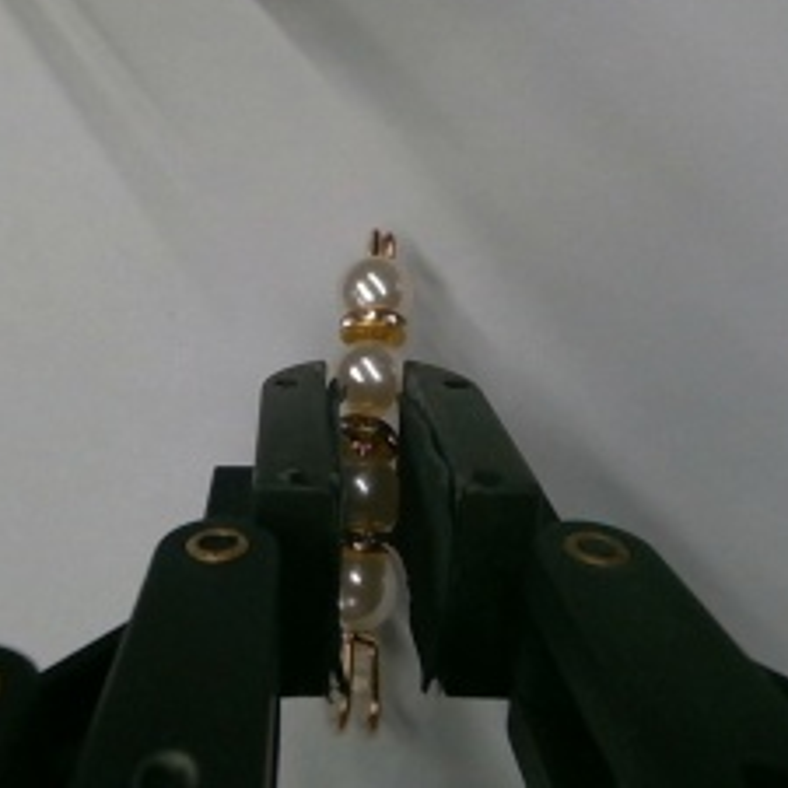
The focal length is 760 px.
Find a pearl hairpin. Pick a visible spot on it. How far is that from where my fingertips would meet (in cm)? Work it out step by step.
Where the fingertips would meet: pixel (345, 426), depth ≈ 11.2 cm
Pearl hairpin: pixel (369, 457), depth ≈ 9.2 cm
Forward = object depth - fingertip depth = 9.2 - 11.2 = -2.0 cm
Right of the fingertips ≈ 0.1 cm
Down from the fingertips ≈ 0.2 cm
Straight-line distance = √(forward² + right² + down²) = √((-2.0)² + 0.1² + 0.2²) = 2.0 cm
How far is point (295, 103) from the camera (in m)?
0.143
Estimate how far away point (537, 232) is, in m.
0.129
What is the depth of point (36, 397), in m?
0.139
